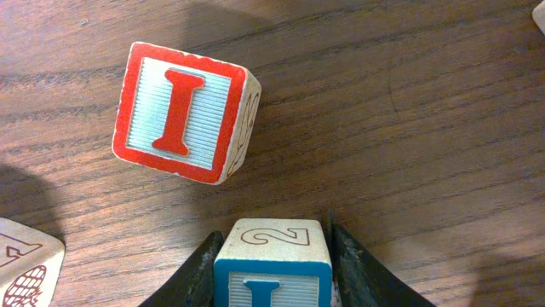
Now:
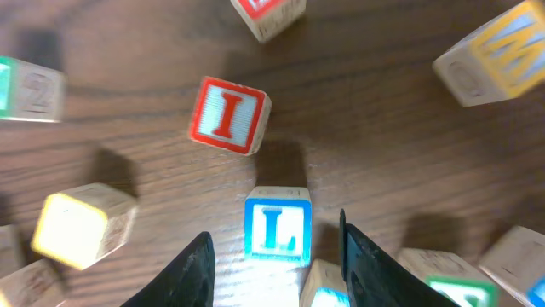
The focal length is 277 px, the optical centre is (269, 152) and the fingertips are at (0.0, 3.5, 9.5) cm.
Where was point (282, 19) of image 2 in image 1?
out of view
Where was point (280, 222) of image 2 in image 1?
[277, 303]
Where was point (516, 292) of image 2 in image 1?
out of view
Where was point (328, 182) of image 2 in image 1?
[353, 212]
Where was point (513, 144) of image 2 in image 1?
out of view
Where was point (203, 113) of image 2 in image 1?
[134, 110]
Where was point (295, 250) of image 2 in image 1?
out of view
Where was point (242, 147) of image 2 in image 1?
[207, 171]
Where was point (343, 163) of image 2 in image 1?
[378, 180]
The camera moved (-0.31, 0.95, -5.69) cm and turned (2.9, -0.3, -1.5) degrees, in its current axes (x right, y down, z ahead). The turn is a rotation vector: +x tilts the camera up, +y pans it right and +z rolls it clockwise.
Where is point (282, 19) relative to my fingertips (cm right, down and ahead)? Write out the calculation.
In image 1: out of view, so can't triangulate
Depth by eye: about 13.6 cm
Right of the camera = (x - centre x) * depth / focal length = (282 - 269) * 13.6 / 277 = 0.6 cm
Down from the camera = (y - centre y) * depth / focal length = (19 - 152) * 13.6 / 277 = -6.5 cm
Offset = (right, down, depth) - fingertips = (0.6, -6.5, 13.6) - (0.0, 3.5, 9.5) = (0.6, -10.0, 4.1) cm
Is that point where the fingertips would close? no
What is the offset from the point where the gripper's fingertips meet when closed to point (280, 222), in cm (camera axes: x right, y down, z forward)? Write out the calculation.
In image 1: (277, 303)
Lens distortion: small
With the camera's turn undone = (277, 303) rotated by (-2.9, 0.3, 1.5) degrees = (274, 322)
Disparity in y = 322 - 222 = 100 px
Pixels from centre = 322 - 152 = 170 px
Depth = (focal length * move down - pixels from centre * move ahead) / disparity = (277 * 0.95 - 170 * (-5.69)) / 100 = (263.15 - (-967.3)) / 100 = 1230.45 / 100 = 12.3 cm
Right of the camera = (x - centre x) * depth / focal length = (280 - 269) * 12.3 / 277 = 0.5 cm
Down from the camera = (y - centre y) * depth / focal length = (222 - 152) * 12.3 / 277 = 3.1 cm
Offset = (right, down, depth) - fingertips = (0.5, 3.1, 12.3) - (0.0, 3.5, 9.5) = (0.5, -0.4, 2.8) cm
Is that point where the fingertips would close? no
